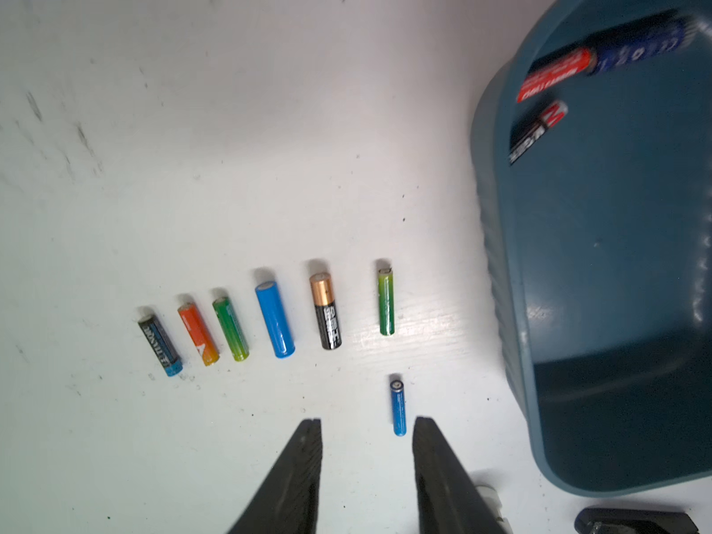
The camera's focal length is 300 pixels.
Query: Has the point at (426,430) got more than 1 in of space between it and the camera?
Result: yes
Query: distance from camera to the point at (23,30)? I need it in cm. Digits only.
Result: 15.9
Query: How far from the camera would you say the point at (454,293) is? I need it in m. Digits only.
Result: 0.200
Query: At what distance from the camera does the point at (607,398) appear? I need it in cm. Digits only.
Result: 21.9
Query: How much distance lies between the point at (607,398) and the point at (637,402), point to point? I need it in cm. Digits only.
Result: 1.9
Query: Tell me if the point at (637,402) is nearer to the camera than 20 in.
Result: yes
